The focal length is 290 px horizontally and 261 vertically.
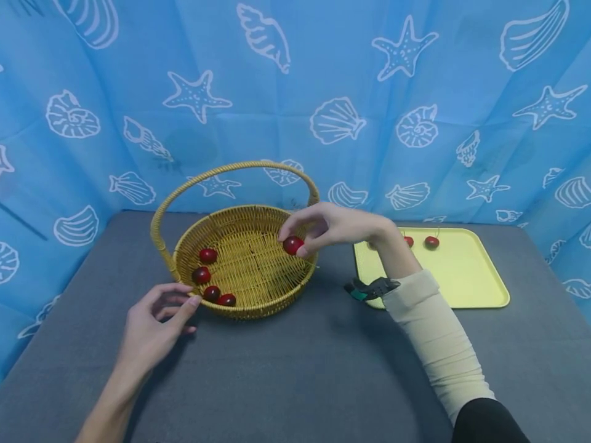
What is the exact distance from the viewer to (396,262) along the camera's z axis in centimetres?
39.8

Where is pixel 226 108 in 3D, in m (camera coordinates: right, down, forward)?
(-0.113, -0.209, 0.501)

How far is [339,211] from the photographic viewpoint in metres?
0.419

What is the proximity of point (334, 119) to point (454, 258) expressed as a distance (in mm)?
424

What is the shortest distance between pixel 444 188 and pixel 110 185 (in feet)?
2.405

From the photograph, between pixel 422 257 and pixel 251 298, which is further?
pixel 422 257

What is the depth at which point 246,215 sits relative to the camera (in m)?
0.649

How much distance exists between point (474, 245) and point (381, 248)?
1.198ft

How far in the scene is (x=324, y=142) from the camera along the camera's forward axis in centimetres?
54.8

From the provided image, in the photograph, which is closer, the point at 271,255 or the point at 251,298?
the point at 251,298

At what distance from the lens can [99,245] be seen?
66.0cm

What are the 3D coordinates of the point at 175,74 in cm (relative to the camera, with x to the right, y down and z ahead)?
(-17.9, -24.7, 46.4)

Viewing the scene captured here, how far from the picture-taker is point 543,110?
1.503 ft

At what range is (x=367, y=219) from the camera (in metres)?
0.407

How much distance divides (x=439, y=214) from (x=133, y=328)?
65.3 centimetres

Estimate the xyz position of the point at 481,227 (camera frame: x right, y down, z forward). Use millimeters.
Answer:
(474, 16, 698)

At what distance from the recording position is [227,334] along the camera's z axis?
0.527 m

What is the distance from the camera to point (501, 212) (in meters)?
0.664

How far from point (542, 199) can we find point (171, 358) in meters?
0.927

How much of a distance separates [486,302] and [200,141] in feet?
2.139
